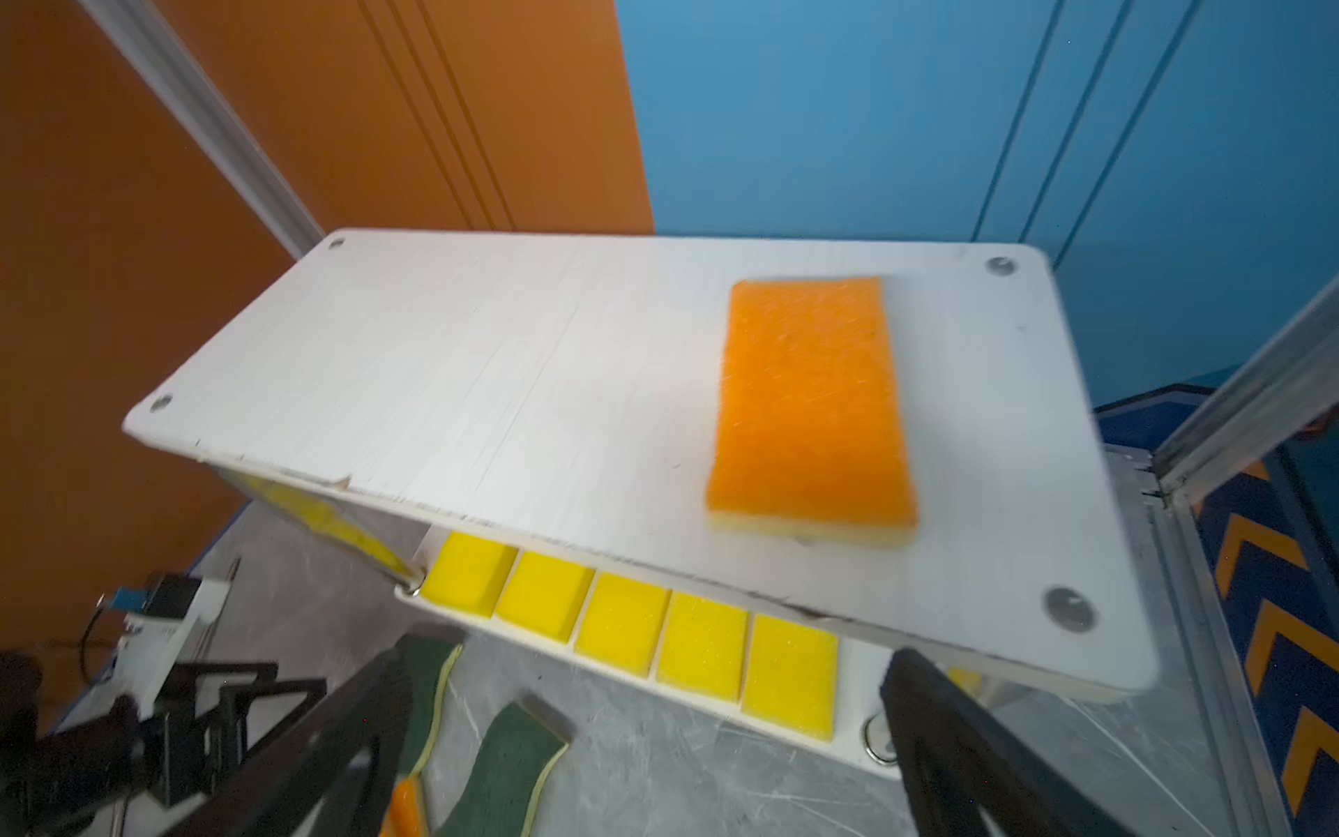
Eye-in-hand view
width of the orange-topped sponge @ (811, 475) (inches): 2.5
lens-to-green sponge @ (523, 748) distance (inches): 17.0
the top board @ (476, 381) camera range (inches): 9.9
the green sponge @ (523, 748) distance from the orange-topped sponge @ (811, 475) (inches): 16.6
the orange-topped sponge @ (811, 475) camera depth (inches): 6.4
